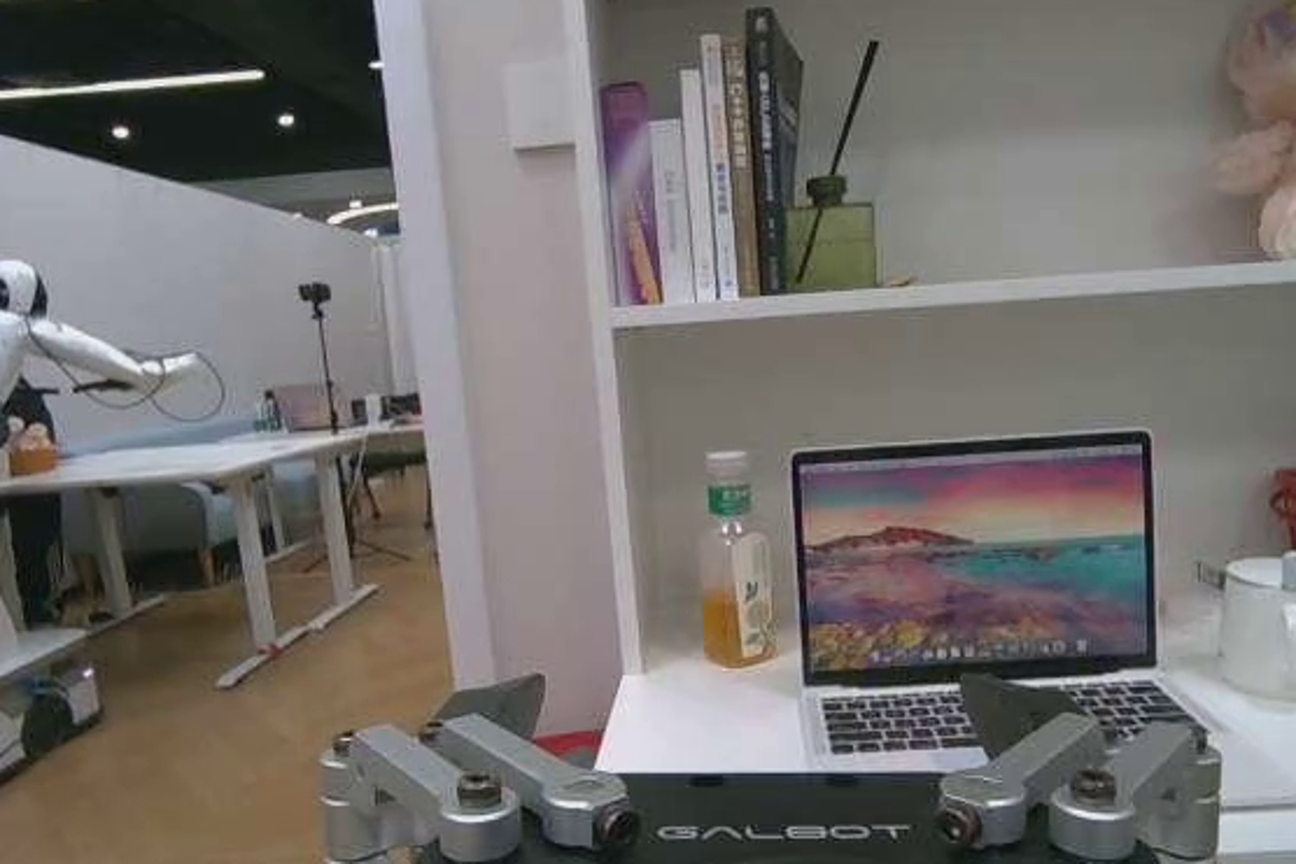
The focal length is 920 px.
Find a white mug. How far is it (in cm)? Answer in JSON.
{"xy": [1285, 622], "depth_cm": 70.6}
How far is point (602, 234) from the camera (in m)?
0.81
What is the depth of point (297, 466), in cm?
515.4
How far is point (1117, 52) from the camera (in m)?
1.00
